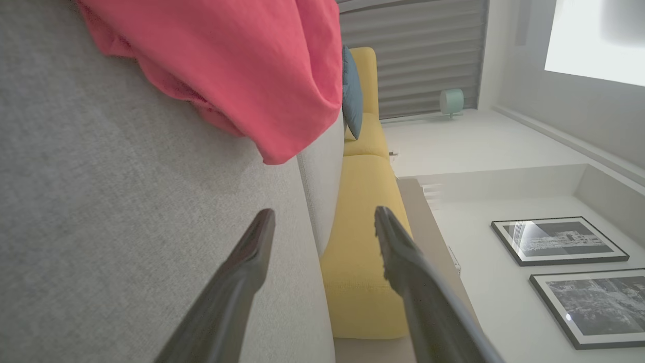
- pixel (255, 42) depth: 0.138 metres
- pixel (335, 181) to pixel (589, 145) dist: 2.465 metres
- camera-to-pixel (589, 145) distance: 2.052 metres
- pixel (417, 60) range from camera: 3.450 metres
- pixel (335, 181) distance from lens: 1.055 metres
- pixel (437, 288) camera distance: 0.065 metres
